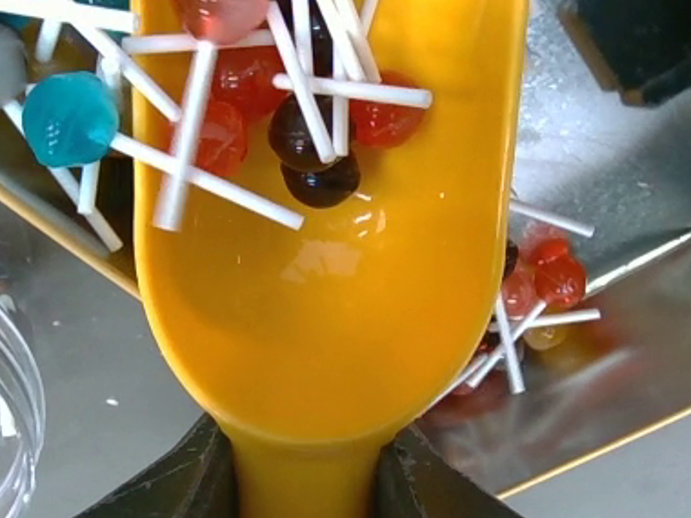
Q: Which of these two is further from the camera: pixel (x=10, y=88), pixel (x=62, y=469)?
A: pixel (x=62, y=469)
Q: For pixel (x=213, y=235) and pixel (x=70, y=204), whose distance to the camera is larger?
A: pixel (x=70, y=204)
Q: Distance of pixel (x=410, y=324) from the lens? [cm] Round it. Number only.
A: 12
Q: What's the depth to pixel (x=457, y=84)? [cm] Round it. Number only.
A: 12
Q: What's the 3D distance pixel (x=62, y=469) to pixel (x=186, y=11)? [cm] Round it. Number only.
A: 14
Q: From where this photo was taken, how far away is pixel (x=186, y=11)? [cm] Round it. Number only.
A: 12
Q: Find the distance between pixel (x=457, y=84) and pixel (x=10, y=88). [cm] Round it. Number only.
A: 8
